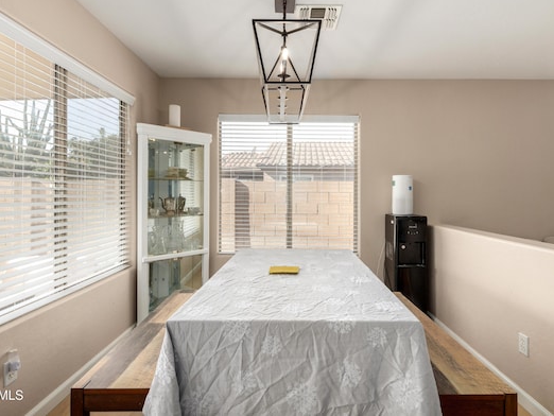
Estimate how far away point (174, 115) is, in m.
3.102
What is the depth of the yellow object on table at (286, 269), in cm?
195.0
